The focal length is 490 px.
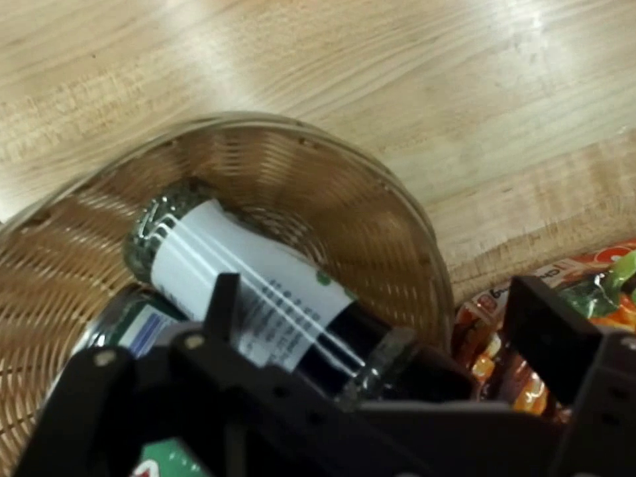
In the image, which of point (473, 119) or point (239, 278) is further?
point (473, 119)

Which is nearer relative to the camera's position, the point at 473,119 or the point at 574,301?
the point at 574,301

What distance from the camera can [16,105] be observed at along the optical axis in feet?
0.690

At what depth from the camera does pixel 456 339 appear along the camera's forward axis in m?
0.216

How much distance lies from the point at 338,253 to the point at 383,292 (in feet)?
0.089

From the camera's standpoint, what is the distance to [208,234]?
16.7 cm

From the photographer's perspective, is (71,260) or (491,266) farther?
(491,266)

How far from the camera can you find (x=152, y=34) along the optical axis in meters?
0.210

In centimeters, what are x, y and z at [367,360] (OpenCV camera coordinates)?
(1.5, 3.6, 14.6)

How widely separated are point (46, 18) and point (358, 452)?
223 millimetres

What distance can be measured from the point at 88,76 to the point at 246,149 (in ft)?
0.295

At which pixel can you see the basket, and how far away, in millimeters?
(372, 211), 185 millimeters

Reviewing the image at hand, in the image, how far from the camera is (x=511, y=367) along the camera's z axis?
0.201m

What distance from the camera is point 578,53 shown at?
224 mm

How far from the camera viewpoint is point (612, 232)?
0.775 feet

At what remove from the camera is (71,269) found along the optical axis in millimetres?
205

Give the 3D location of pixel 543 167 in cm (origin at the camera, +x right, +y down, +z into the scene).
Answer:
(10.3, -3.3, 23.0)

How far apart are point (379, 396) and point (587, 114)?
0.168m
